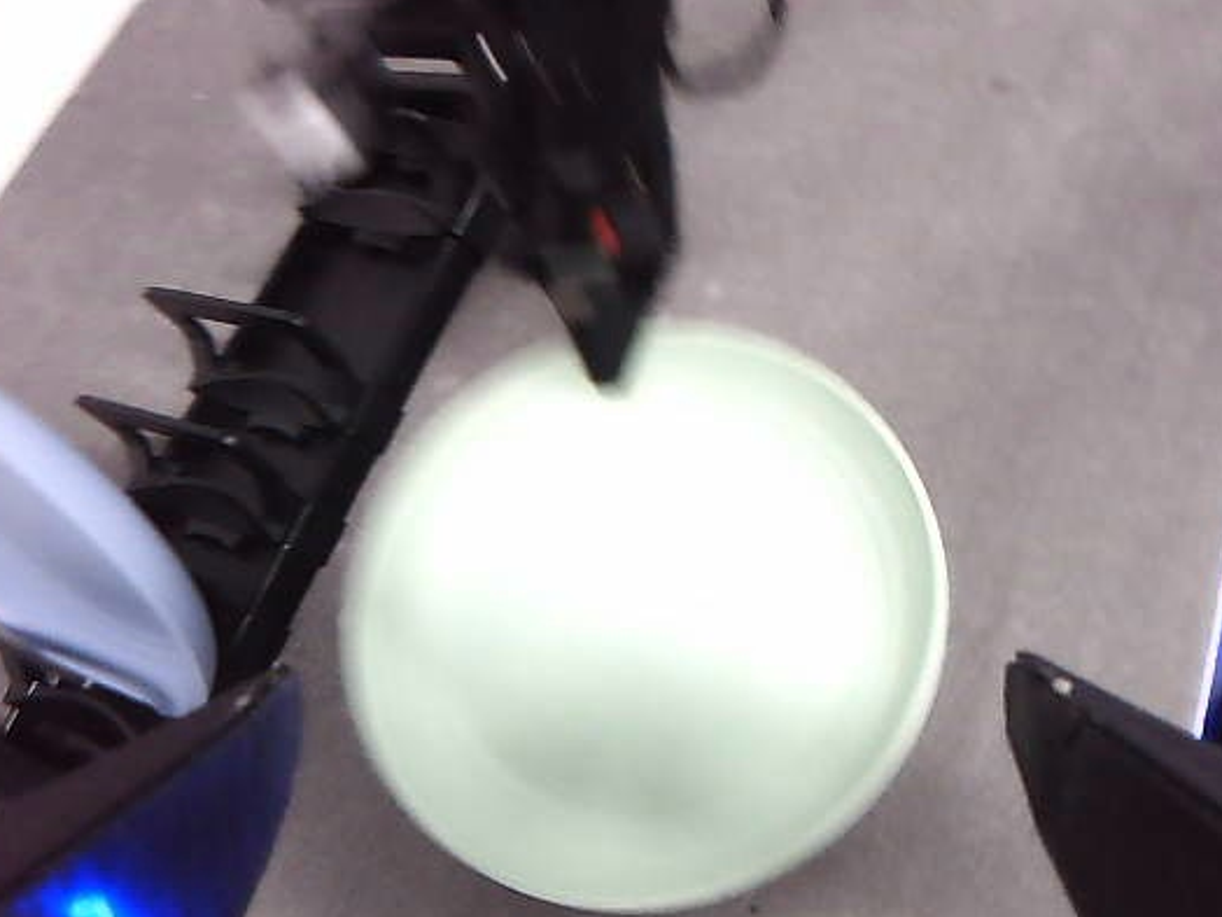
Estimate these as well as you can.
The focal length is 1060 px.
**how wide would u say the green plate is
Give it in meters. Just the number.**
0.186

